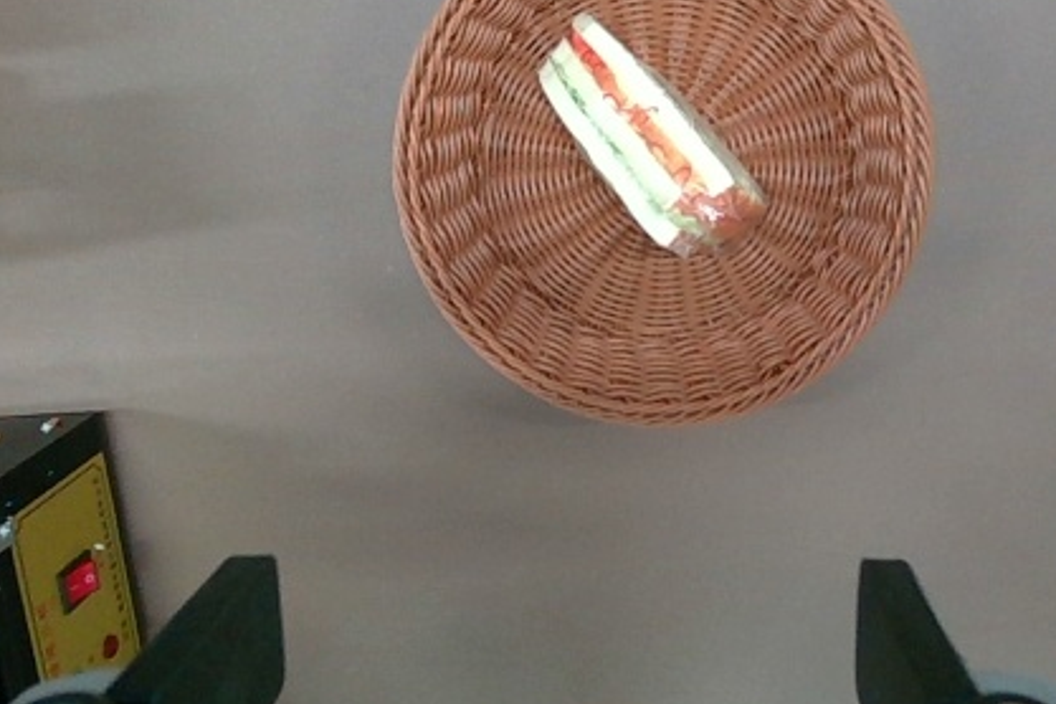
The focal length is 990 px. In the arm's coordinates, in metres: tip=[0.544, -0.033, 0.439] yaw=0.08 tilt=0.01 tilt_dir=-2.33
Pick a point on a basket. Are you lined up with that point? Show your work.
Basket: pixel (748, 11)
Spot straight below the gripper: (632, 223)
Offset right in the image ≈ 0.067 m
Offset up in the image ≈ 0.120 m
Image right, in the arm's axes = (cos(yaw), sin(yaw)) = (cos(0.08), sin(0.08)) = (0.997, 0.080)
Image up, in the arm's axes = (-sin(yaw), cos(yaw)) = (-0.080, 0.997)
Move = offset right * image right + offset up * image up = 0.067 * (0.997, 0.080) + 0.120 * (-0.080, 0.997) = (0.057, 0.125) m
Target = tip + move = (0.544, -0.033) + (0.057, 0.125) = (0.601, 0.092) m
Length of the move = sqrt(0.057^2 + 0.125^2) = 0.137 m
Lined up (within 0.02 m)? 0.137 >= 0.02, so no
